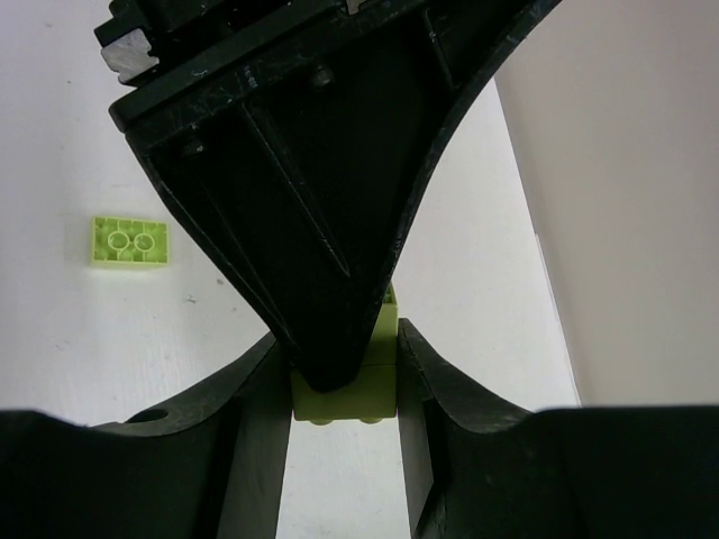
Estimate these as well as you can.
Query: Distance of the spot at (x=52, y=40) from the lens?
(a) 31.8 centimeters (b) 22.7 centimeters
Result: a
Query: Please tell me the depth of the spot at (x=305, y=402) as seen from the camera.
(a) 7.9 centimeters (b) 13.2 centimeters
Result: b
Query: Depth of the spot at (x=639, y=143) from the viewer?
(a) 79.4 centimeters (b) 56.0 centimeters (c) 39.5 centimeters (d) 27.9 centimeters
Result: b
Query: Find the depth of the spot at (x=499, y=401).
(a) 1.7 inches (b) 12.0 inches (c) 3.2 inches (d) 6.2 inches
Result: c
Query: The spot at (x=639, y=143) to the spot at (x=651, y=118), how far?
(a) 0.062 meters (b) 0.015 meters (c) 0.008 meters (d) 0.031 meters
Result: d
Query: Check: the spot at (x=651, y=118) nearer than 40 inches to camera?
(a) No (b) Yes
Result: b
